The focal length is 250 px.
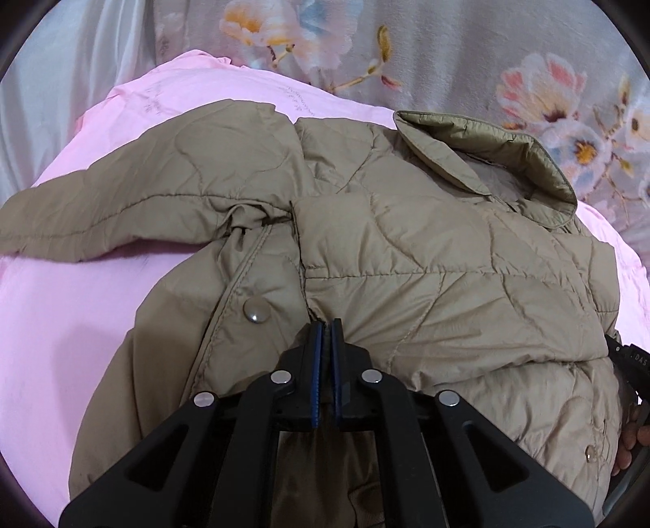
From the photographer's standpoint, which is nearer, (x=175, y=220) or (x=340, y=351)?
(x=340, y=351)

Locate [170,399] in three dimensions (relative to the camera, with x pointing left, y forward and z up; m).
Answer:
(0.073, 0.089, -0.064)

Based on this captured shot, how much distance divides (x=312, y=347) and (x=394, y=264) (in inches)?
2.89

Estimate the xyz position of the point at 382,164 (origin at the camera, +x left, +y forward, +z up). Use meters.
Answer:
(-0.054, 0.218, 0.094)

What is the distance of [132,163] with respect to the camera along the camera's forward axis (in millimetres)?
141

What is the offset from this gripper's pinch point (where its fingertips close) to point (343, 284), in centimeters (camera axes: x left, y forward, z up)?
(-1.0, 0.5, 2.4)

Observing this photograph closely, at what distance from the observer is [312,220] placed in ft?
0.499

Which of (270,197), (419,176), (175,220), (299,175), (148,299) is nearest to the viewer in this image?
(148,299)

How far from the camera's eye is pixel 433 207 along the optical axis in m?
0.176

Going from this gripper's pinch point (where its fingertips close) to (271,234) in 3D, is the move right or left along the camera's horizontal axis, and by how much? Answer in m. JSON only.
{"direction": "left", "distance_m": 0.033}

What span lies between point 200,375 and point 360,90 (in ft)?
1.617

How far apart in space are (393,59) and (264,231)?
40.3cm

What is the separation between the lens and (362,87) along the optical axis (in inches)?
14.95

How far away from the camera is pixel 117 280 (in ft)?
0.382

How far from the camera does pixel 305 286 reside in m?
0.139

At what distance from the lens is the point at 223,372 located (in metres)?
0.103

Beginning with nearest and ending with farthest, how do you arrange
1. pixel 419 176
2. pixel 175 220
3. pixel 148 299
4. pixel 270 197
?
pixel 148 299 → pixel 175 220 → pixel 270 197 → pixel 419 176

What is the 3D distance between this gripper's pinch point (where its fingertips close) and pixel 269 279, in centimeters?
4.0

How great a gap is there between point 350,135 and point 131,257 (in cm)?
22.8

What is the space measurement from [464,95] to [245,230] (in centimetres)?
44.6

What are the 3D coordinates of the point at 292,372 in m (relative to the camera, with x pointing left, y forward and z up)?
(0.011, 0.081, -0.038)

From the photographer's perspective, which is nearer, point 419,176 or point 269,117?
point 269,117

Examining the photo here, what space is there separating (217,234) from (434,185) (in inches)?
7.53

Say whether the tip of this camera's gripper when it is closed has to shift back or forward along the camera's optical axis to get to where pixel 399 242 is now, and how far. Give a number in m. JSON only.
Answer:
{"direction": "forward", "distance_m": 0.020}

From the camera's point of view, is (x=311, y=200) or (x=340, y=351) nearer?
(x=340, y=351)

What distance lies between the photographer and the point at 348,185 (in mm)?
192

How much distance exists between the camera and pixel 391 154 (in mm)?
245
